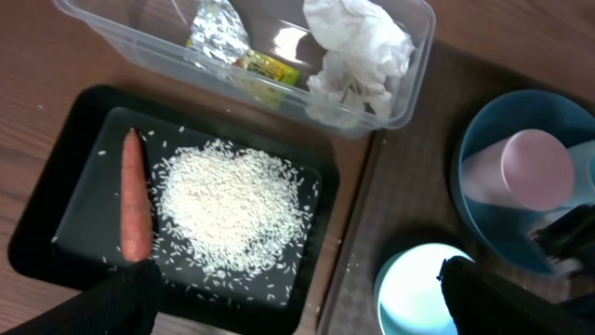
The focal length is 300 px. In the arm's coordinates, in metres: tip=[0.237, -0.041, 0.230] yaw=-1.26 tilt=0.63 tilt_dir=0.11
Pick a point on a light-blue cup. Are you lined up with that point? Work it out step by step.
Light-blue cup: pixel (581, 152)
Going straight down, the gripper lands at: (267, 233)
Error right in the picture: about 0.305 m
Error up in the picture: about 0.083 m
Picture right, in the arm's axes = (cos(yaw), sin(yaw)) = (cos(-1.26), sin(-1.26)) = (0.306, -0.952)
Picture up, in the arm's axes = (-sin(yaw), cos(yaw)) = (0.952, 0.306)
Move = error right * picture right + error up * picture up = 0.305 * (0.306, -0.952) + 0.083 * (0.952, 0.306) = (0.172, -0.265) m
Goal = tip + move = (0.237, -0.041) + (0.172, -0.265) = (0.409, -0.306) m
Distance to move = sqrt(0.172^2 + (-0.265)^2) = 0.316 m
Lined up (within 0.02 m)? 0.316 >= 0.02, so no
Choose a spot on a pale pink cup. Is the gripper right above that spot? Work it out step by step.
Pale pink cup: pixel (517, 175)
Going straight down, the gripper lands at: (267, 233)
Error right in the picture: about 0.225 m
Error up in the picture: about 0.057 m
Picture right, in the arm's axes = (cos(yaw), sin(yaw)) = (cos(-1.26), sin(-1.26)) = (0.306, -0.952)
Picture up, in the arm's axes = (-sin(yaw), cos(yaw)) = (0.952, 0.306)
Move = error right * picture right + error up * picture up = 0.225 * (0.306, -0.952) + 0.057 * (0.952, 0.306) = (0.123, -0.197) m
Goal = tip + move = (0.237, -0.041) + (0.123, -0.197) = (0.360, -0.238) m
Distance to move = sqrt(0.123^2 + (-0.197)^2) = 0.232 m
Lined up (within 0.02 m)? 0.232 >= 0.02, so no
